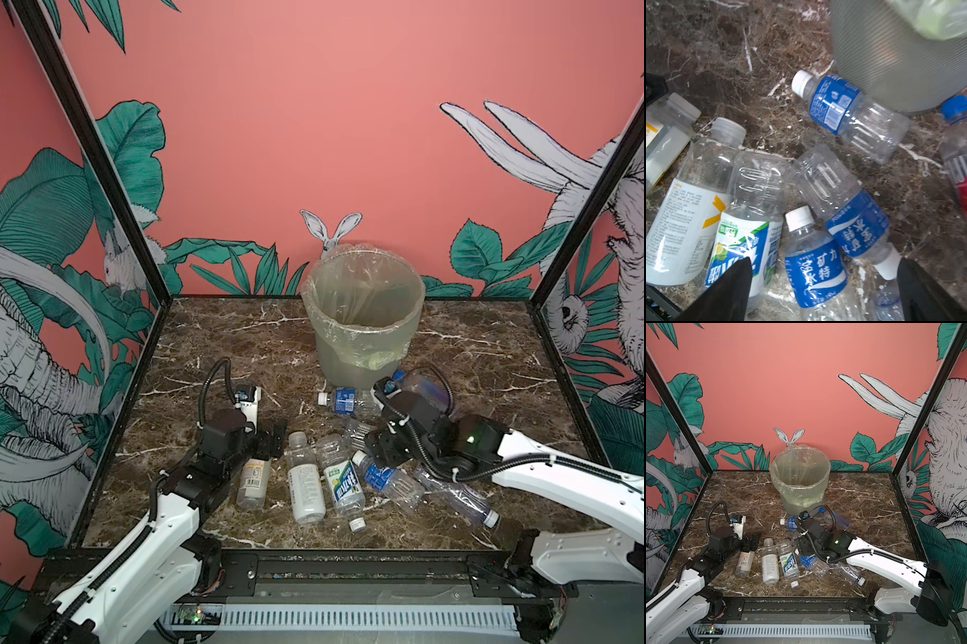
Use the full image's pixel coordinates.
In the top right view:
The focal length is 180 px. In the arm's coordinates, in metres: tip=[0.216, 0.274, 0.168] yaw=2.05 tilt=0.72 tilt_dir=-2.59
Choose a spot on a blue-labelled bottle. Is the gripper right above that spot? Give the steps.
Blue-labelled bottle: at (815, 277)
Spot straight below the gripper: (828, 240)
Error right in the picture ≈ -0.014 m
Error up in the picture ≈ -0.031 m
Picture right, in the arm's axes = (cos(yaw), sin(yaw)) = (cos(2.05), sin(2.05)) = (-0.461, 0.887)
Picture up, in the arm's axes = (-sin(yaw), cos(yaw)) = (-0.887, -0.461)
Move = error right × picture right + error up × picture up = -0.014 × (-0.461, 0.887) + (-0.031) × (-0.887, -0.461) = (0.034, 0.002) m
New position = tip + move = (0.216, 0.274) + (0.034, 0.002) = (0.250, 0.276) m
Length of the move = √(0.034² + 0.002²) = 0.034 m
Lined up (within 0.02 m)? 0.034 ≥ 0.02, so no
